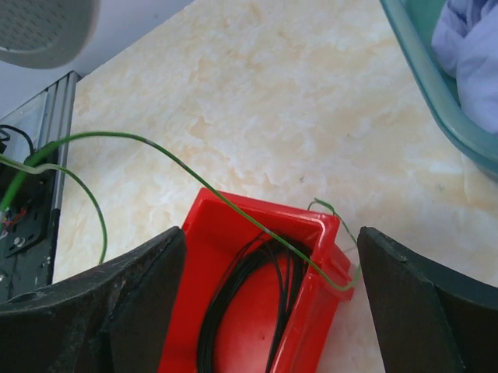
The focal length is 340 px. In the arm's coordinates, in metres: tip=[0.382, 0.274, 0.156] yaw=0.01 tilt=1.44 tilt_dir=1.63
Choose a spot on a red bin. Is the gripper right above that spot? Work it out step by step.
Red bin: pixel (306, 318)
Spot straight below the gripper: (315, 276)
Gap right in the picture ~ -0.007 m
Gap up in the picture ~ -0.023 m
Picture right, in the arm's axes = (cos(yaw), sin(yaw)) = (cos(0.01), sin(0.01)) = (1.000, 0.010)
Picture up, in the arm's axes = (-sin(yaw), cos(yaw)) = (-0.010, 1.000)
Move = gap right * picture right + gap up * picture up = -0.007 * (1.000, 0.010) + (-0.023) * (-0.010, 1.000) = (-0.007, -0.023) m
Goal = tip + move = (0.382, 0.274) + (-0.007, -0.023) = (0.375, 0.251) m
Length of the move = sqrt((-0.007)**2 + (-0.023)**2) = 0.024 m
Lined up (within 0.02 m)? 0.024 >= 0.02, so no
